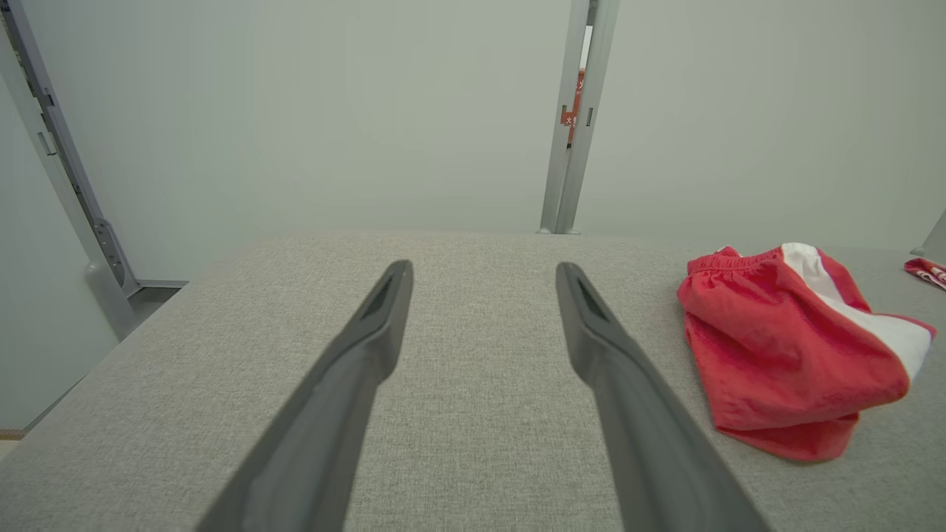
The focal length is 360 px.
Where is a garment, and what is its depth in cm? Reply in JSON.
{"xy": [806, 359], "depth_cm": 20.0}
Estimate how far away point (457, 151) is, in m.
0.73
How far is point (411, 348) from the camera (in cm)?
28.4
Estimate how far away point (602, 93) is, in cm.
68.6
